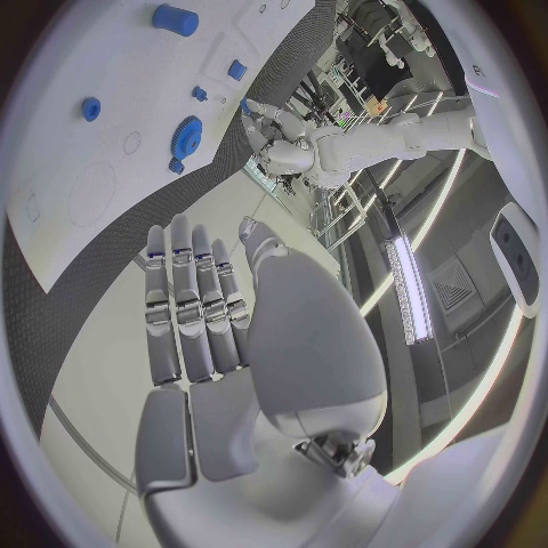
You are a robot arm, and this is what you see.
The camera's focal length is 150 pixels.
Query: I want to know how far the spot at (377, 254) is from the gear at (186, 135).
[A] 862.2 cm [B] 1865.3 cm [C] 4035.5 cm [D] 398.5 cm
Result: [D] 398.5 cm
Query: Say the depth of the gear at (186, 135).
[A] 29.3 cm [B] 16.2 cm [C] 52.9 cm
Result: [B] 16.2 cm
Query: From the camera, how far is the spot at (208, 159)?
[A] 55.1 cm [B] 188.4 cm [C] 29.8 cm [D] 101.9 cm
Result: [C] 29.8 cm
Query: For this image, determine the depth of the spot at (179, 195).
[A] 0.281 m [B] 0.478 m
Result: [A] 0.281 m
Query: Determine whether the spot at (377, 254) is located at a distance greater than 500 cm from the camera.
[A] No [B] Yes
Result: [A] No
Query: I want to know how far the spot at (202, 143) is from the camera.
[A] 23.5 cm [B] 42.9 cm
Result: [A] 23.5 cm
